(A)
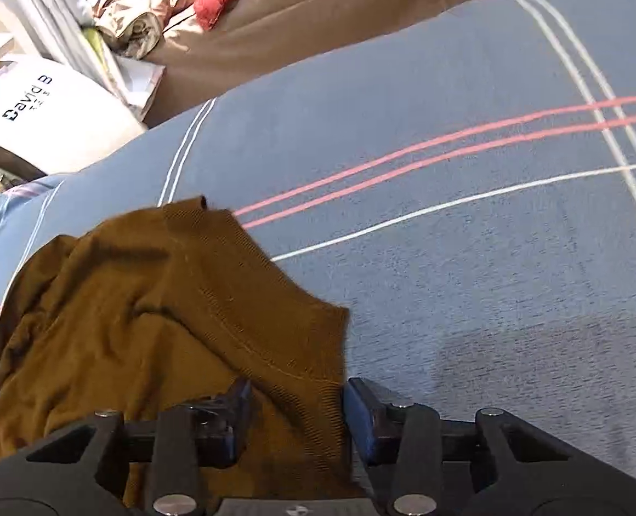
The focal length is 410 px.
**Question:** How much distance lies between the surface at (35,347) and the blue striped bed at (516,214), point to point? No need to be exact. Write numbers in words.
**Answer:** Thirty-three centimetres

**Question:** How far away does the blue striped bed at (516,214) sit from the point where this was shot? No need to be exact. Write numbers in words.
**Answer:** Fifteen centimetres

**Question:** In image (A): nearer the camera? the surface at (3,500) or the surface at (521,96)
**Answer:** The surface at (3,500)

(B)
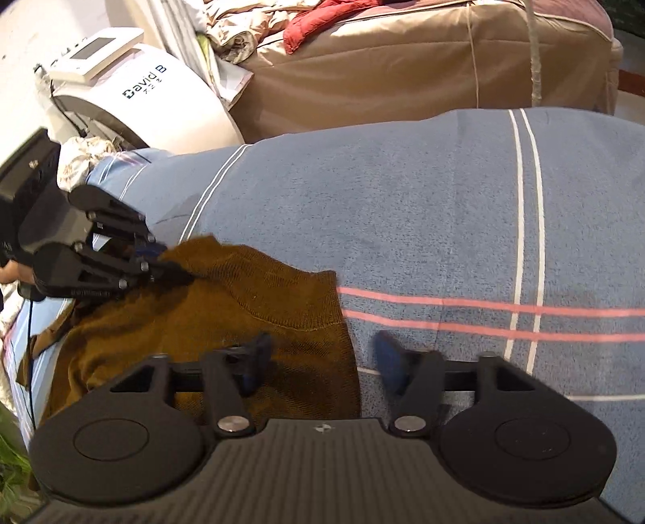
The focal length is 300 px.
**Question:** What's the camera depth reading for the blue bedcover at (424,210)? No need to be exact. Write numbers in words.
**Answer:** Eighteen centimetres

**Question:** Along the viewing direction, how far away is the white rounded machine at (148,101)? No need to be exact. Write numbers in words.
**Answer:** Sixty-five centimetres

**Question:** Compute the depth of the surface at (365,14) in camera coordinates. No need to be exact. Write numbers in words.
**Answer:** Fifty-nine centimetres

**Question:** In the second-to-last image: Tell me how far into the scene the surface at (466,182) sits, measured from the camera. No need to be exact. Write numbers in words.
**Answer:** Seventeen centimetres

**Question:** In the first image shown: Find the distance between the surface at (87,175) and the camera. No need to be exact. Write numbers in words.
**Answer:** Forty-three centimetres

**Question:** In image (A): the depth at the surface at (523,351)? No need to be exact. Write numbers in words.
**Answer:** Twelve centimetres

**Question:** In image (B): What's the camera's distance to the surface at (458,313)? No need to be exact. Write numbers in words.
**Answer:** Fourteen centimetres

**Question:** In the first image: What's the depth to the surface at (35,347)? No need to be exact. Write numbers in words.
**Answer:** Twenty-six centimetres

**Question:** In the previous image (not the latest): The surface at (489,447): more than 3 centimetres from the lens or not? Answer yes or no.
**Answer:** Yes

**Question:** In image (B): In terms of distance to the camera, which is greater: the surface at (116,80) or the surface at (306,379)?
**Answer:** The surface at (116,80)

